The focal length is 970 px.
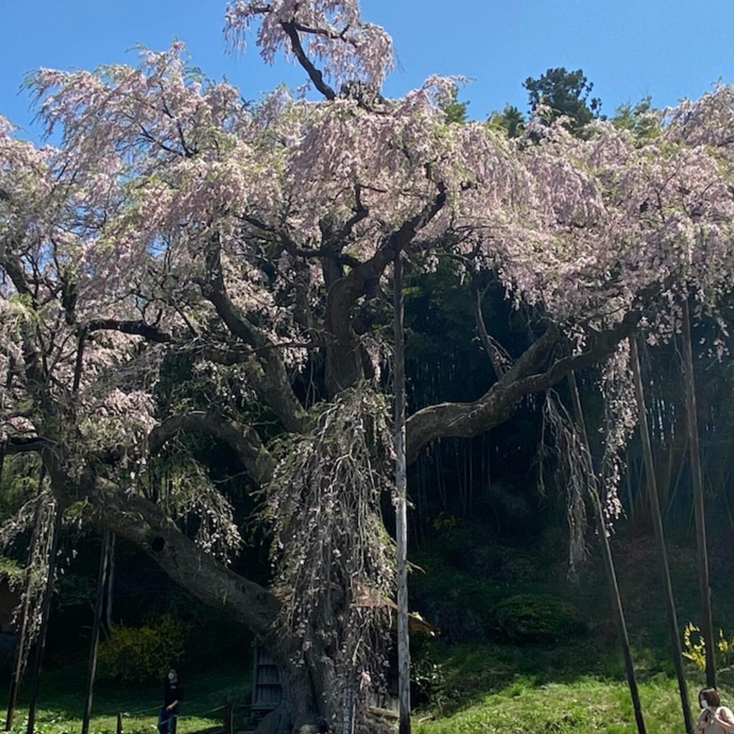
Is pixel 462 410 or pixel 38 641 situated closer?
pixel 462 410

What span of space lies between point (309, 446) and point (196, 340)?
12.1 ft

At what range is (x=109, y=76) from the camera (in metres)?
14.4

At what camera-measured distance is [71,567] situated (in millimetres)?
30530

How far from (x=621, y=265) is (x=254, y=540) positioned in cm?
1849

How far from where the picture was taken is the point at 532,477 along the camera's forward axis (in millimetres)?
31240

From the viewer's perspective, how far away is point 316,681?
1441 cm

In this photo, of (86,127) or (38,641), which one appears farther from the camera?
(38,641)

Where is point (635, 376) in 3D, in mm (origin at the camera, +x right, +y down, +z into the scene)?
(4166, 151, 15138)

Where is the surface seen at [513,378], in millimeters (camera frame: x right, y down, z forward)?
(2312, 186, 15335)

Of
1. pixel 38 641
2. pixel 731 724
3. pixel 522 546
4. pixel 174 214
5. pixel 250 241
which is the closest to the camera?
pixel 731 724

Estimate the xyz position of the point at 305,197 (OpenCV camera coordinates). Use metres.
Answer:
(-0.87, -2.39, 13.80)

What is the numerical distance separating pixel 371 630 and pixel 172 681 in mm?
6121

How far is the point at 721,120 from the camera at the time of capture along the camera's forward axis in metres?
15.0

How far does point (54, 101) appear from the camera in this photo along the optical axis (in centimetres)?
1476

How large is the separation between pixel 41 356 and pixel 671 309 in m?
9.83

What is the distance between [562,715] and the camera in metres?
18.6

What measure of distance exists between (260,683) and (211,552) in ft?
13.6

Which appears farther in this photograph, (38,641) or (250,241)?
(38,641)

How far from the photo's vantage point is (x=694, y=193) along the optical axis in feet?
45.4

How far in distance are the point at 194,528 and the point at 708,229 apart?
19.4 meters

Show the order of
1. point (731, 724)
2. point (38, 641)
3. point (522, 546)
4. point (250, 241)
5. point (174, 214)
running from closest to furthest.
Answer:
point (731, 724) → point (174, 214) → point (250, 241) → point (38, 641) → point (522, 546)

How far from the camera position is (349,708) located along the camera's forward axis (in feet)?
41.6
